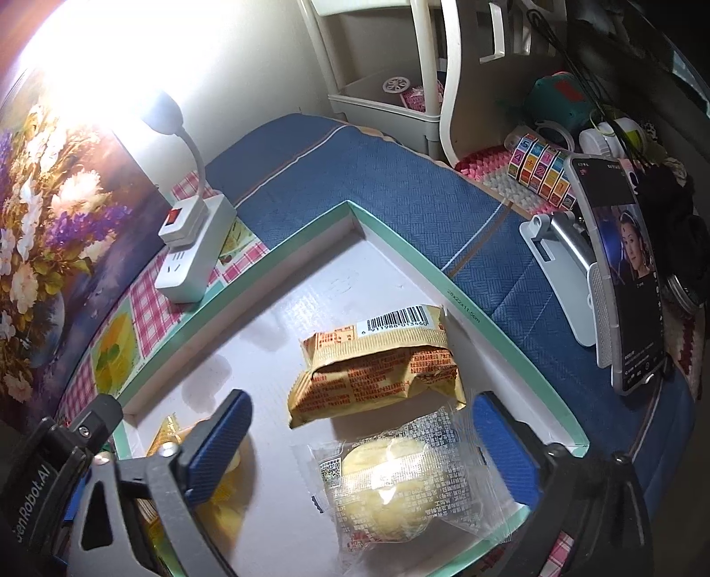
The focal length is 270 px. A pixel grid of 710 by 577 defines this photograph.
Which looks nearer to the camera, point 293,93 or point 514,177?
point 514,177

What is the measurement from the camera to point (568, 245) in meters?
0.157

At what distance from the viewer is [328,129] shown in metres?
0.297

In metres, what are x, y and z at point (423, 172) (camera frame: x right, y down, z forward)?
(0.061, -0.134, 0.232)

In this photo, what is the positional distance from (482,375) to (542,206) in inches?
7.37

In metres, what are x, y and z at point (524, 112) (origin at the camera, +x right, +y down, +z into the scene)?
(0.211, -0.256, 0.229)

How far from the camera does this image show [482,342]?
15.3 cm

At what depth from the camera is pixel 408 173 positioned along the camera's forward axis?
235 mm

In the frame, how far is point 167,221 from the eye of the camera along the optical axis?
0.201 metres

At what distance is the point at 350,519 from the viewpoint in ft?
0.326

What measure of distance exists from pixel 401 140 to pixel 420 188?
0.604 ft

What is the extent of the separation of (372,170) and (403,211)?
67mm

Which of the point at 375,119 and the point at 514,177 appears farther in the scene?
the point at 375,119

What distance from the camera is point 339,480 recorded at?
0.370 ft

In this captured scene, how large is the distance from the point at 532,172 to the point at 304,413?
26.8 centimetres

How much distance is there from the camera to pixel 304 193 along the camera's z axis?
249 millimetres

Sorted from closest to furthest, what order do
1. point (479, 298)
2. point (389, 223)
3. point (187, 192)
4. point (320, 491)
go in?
point (320, 491) → point (479, 298) → point (389, 223) → point (187, 192)
